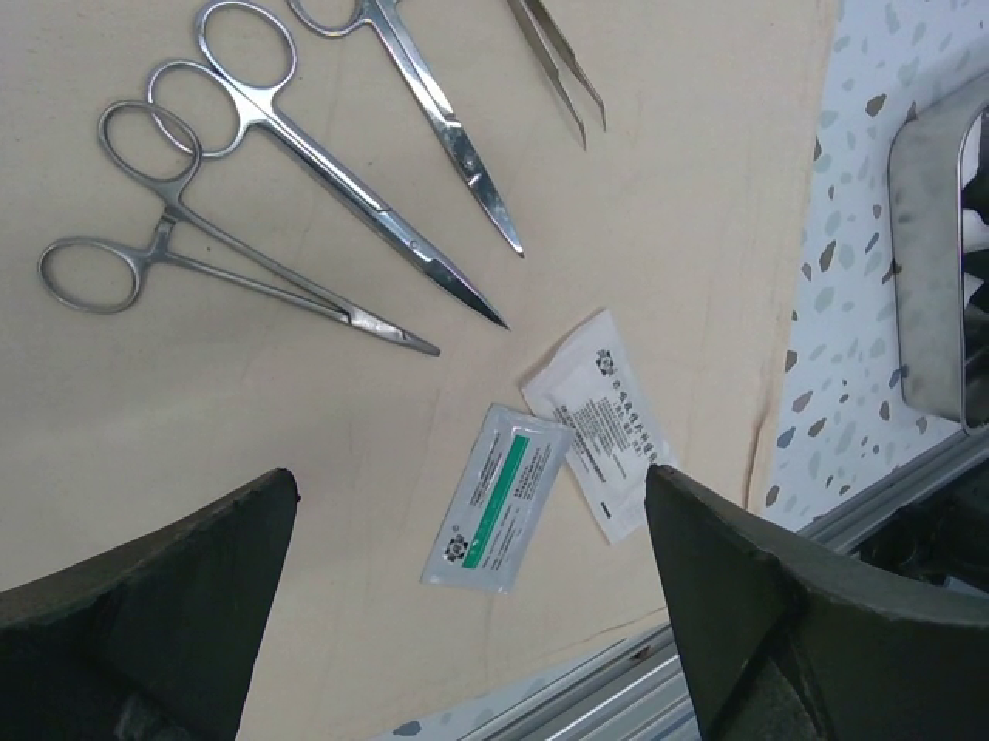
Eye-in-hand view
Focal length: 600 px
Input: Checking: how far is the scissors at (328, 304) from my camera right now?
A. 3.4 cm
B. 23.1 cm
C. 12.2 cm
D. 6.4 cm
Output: B.
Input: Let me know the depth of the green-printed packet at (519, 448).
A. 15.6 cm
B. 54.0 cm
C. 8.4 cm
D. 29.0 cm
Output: D.
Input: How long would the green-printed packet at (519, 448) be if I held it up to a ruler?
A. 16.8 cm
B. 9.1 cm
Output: B.
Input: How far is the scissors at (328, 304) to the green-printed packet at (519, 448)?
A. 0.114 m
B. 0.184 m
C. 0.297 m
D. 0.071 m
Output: A.
